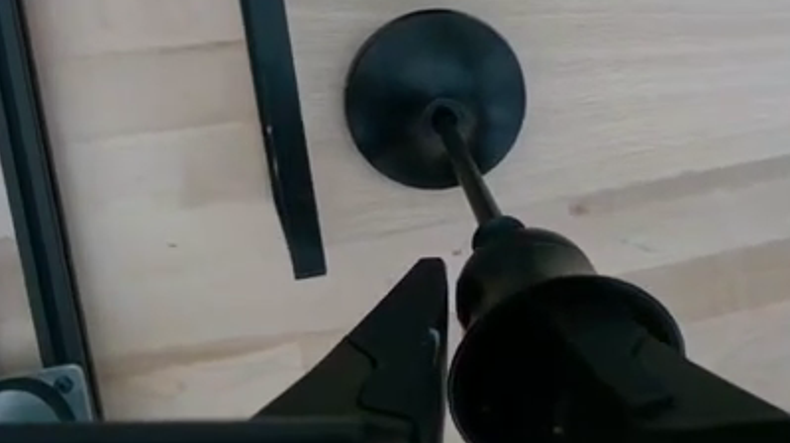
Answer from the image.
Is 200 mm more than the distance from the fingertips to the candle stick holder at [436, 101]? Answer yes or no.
yes
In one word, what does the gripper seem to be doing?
Grasping
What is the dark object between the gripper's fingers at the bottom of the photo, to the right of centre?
It is a black, cup-topped object on a thin stem that looks like a candlestick holder.
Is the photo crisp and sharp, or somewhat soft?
The photo is somewhat soft, with little fine detail in the dark areas.
